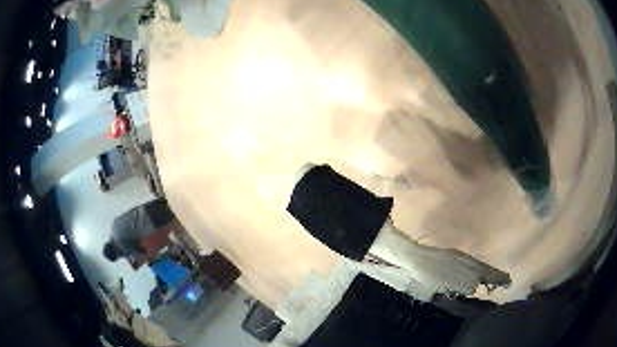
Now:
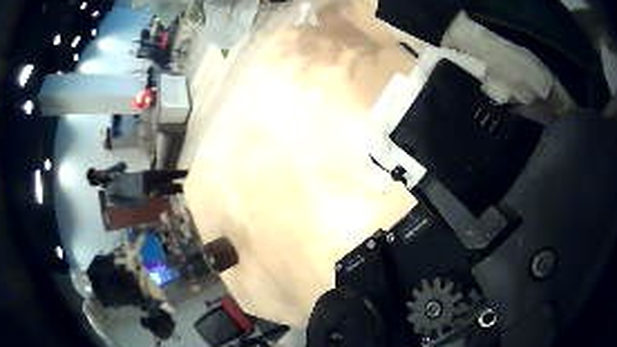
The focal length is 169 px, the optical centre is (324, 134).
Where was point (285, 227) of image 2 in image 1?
[253, 240]
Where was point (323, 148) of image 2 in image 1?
[241, 107]
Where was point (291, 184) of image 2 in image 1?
[230, 183]
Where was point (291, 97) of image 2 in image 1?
[185, 41]
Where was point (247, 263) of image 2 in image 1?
[246, 273]
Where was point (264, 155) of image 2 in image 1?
[190, 147]
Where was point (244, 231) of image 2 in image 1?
[224, 244]
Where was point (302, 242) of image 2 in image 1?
[283, 259]
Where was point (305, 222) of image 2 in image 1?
[271, 235]
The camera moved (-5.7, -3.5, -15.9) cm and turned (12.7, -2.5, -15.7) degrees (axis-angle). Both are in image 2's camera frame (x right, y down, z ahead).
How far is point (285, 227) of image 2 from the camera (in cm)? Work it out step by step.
Match in image 1: (253, 240)
Lens distortion: too large to triangulate
Depth by eye ≈ 34.8 cm
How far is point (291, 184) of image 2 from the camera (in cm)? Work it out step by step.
Match in image 1: (230, 183)
Lens distortion: too large to triangulate
Depth by eye ≈ 33.5 cm
